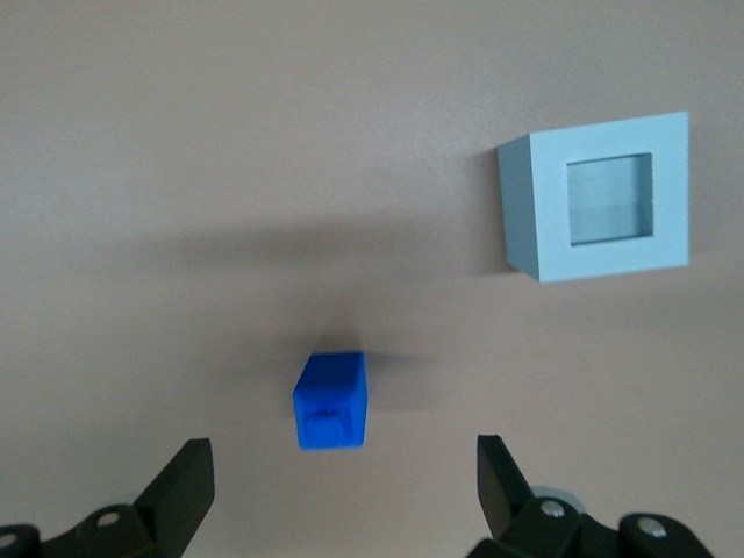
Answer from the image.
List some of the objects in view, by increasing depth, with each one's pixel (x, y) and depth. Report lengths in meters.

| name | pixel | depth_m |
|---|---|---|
| blue block | [610, 198] | 0.276 |
| blue block | [330, 392] | 0.303 |

